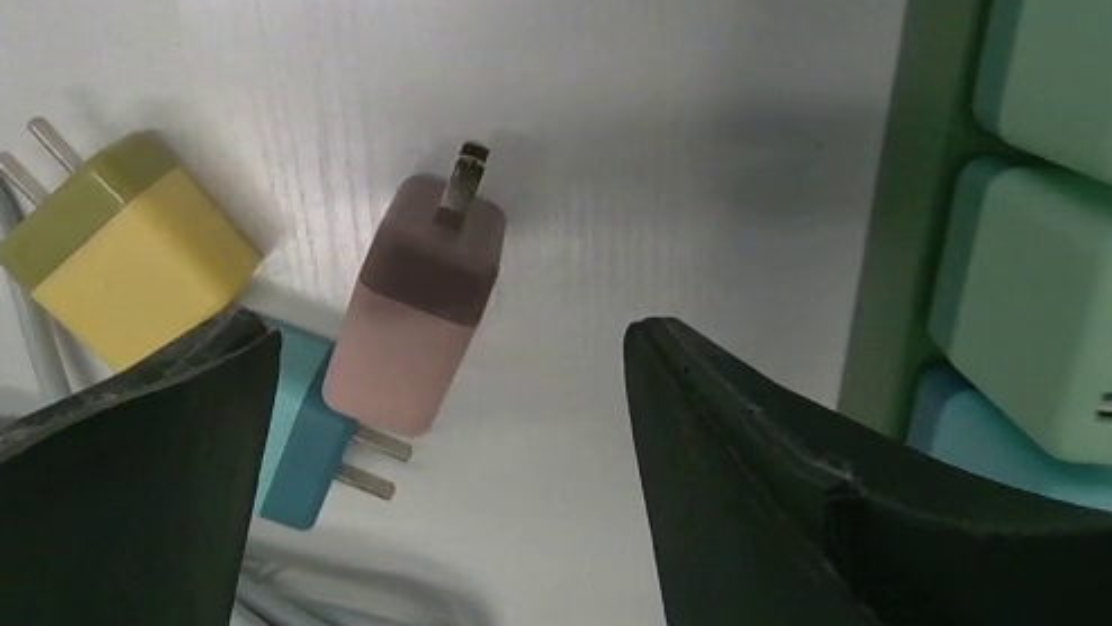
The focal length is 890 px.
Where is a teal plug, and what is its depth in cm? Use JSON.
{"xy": [960, 426], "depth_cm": 16.5}
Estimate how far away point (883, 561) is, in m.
0.06
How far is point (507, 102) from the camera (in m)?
0.21
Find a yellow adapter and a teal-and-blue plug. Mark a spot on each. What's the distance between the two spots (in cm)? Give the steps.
Yellow adapter: pixel (131, 257), depth ≈ 19.8 cm
Teal-and-blue plug: pixel (311, 437), depth ≈ 21.0 cm
Gap in the image plane ≈ 5.8 cm
Depth gap = 21.0 − 19.8 = 1.2 cm
Distance = √(gap in the image plane² + depth gap²) = √(5.8² + 1.2²) = 5.9 cm
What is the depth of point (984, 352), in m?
0.16
